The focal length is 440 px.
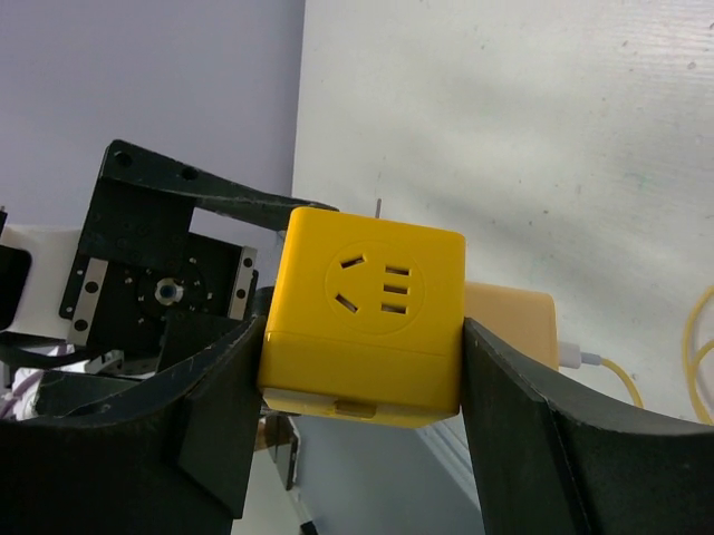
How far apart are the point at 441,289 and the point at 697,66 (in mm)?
207

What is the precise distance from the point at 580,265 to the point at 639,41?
13.6 cm

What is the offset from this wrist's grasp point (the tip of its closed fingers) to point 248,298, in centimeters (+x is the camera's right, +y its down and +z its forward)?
(-7.1, -0.3, 12.1)

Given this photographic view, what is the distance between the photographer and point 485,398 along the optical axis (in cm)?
11.0

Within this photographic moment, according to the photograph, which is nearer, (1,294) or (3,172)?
(1,294)

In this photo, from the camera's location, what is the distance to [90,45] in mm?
549

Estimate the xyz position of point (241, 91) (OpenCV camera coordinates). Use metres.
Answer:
(-0.188, -0.275, 0.658)

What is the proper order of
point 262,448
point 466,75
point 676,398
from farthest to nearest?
point 262,448 > point 466,75 > point 676,398

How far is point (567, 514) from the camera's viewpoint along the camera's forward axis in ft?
0.226

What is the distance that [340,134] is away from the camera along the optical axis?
0.573 meters

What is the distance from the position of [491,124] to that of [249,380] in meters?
0.304

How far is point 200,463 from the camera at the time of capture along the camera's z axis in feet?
0.279

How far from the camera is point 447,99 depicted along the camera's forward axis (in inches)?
15.32

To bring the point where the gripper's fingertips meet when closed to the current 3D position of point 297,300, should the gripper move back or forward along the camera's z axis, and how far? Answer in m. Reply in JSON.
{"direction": "back", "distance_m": 0.021}

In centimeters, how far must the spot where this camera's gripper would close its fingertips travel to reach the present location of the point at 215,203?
12.0

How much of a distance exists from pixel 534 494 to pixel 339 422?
0.627 m

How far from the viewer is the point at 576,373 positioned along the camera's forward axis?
0.307 m

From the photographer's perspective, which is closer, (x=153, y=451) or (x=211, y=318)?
(x=153, y=451)

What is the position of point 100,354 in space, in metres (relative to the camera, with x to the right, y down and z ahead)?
(-0.140, 0.043, 0.230)

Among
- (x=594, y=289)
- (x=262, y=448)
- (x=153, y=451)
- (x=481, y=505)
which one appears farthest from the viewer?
(x=262, y=448)

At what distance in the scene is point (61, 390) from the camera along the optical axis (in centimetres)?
20.0

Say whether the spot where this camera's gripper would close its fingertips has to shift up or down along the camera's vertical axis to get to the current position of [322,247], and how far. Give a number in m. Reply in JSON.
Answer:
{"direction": "up", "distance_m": 0.026}

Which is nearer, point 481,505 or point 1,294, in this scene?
point 481,505

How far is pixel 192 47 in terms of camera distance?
1.977 ft

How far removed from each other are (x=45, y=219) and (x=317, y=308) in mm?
654

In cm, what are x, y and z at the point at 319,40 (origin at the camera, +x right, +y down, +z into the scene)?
(-6.3, -32.0, 59.6)

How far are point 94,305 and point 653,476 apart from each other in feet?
0.791
